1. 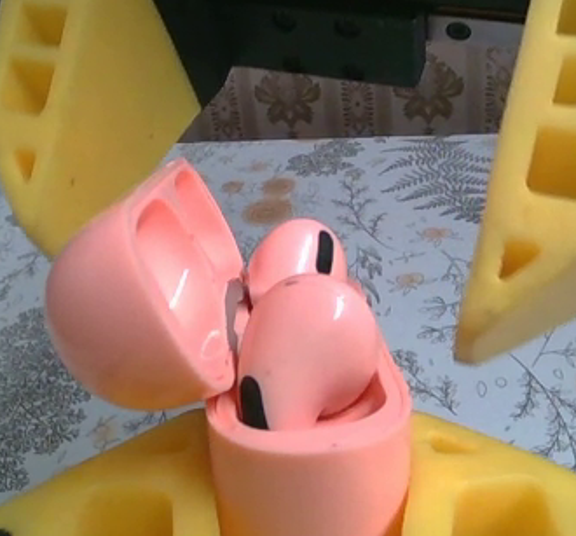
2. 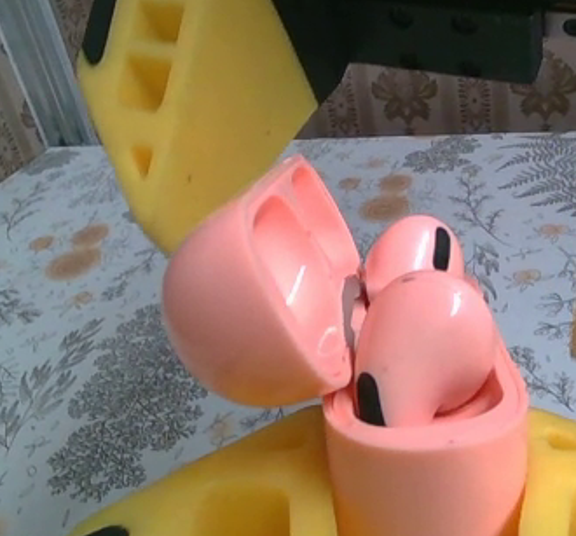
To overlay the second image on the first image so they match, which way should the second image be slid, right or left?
Left
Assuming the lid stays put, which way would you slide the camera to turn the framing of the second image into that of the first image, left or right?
Right
